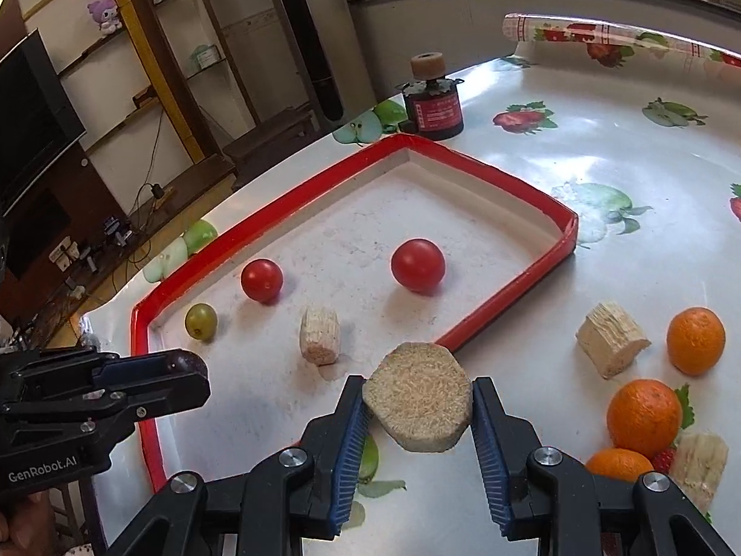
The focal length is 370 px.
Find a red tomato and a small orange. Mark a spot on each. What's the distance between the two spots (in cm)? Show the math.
Red tomato: at (418, 266), depth ≈ 21.9 cm
Small orange: at (697, 334), depth ≈ 14.6 cm
Difference across the image ≈ 14.3 cm
Depth difference = 21.9 − 14.6 = 7.3 cm
Distance = √(difference across the image² + depth difference²) = √(14.3² + 7.3²) = 16.1 cm
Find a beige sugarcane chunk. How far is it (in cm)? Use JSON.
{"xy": [610, 337], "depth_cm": 16.3}
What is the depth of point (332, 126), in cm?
187.7
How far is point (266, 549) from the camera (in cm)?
5.1
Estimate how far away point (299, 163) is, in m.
0.370
